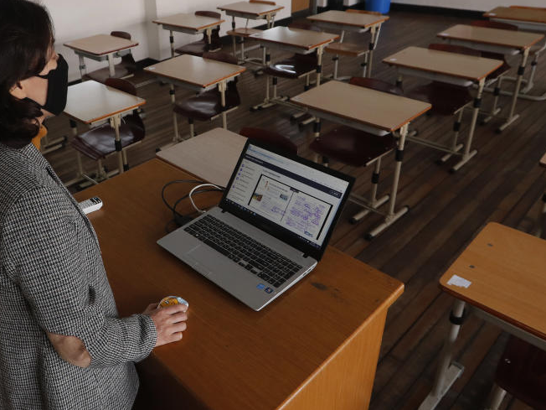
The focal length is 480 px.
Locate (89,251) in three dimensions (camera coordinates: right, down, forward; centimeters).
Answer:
(-39, 10, 97)

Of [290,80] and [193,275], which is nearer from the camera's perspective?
[193,275]

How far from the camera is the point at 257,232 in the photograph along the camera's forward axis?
1.54 metres

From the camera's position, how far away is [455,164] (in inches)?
169

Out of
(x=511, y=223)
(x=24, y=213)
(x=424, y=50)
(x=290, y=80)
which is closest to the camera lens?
(x=24, y=213)

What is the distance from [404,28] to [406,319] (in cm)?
686

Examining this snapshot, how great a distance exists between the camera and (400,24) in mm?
8661

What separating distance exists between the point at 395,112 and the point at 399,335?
4.37ft

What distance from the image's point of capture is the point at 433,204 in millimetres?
3779

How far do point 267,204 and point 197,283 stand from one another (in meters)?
0.33

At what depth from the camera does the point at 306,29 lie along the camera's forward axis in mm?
5367

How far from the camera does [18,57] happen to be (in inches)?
32.5

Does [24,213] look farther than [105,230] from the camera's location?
No

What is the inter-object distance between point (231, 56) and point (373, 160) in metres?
1.69

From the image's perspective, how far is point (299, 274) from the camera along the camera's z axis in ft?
4.60

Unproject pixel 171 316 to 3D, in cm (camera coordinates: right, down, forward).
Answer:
(-26, 28, 122)

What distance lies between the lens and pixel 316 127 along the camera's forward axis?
3427mm

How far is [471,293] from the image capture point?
171cm

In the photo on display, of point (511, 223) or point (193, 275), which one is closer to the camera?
point (193, 275)

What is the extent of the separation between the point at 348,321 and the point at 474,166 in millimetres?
3348

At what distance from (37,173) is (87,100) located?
262 centimetres

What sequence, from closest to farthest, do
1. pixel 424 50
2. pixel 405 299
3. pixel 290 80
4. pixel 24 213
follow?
pixel 24 213 < pixel 405 299 < pixel 424 50 < pixel 290 80

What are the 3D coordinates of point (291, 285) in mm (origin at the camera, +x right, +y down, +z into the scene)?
(41, 220, 1416)
